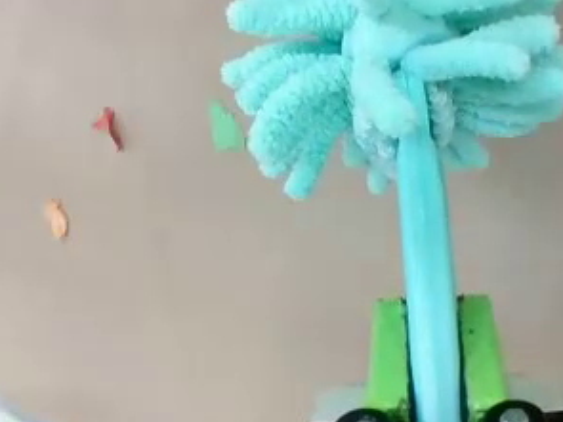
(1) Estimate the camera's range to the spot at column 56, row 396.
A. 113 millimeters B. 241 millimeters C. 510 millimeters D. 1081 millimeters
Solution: C
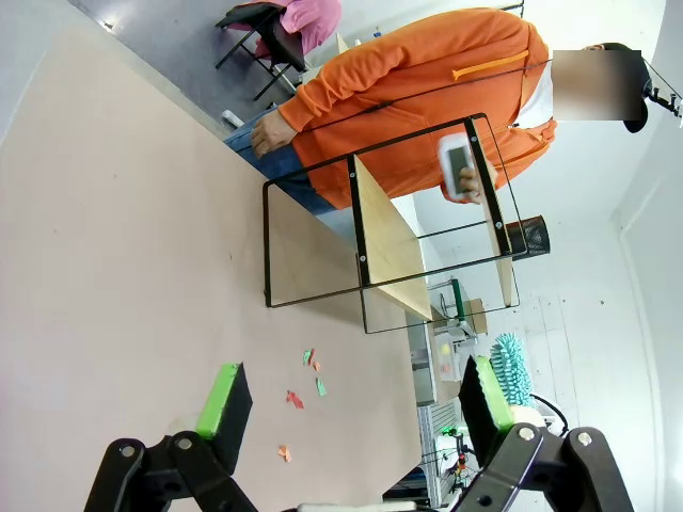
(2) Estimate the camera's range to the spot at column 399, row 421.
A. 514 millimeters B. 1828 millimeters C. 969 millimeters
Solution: C
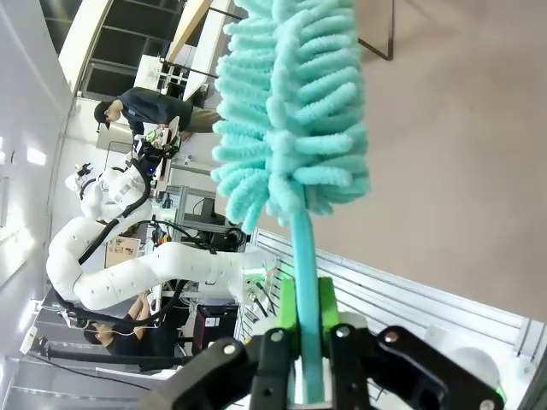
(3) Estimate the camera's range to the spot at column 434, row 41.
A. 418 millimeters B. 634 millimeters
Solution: A
